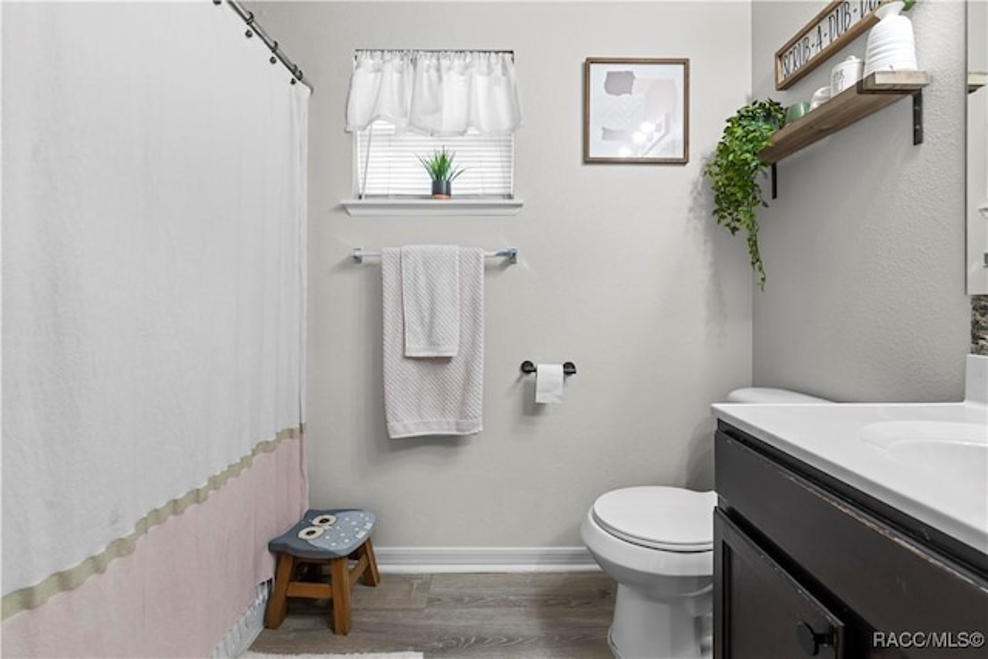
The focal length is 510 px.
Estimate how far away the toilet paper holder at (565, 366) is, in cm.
198.2
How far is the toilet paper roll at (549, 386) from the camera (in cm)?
192.7
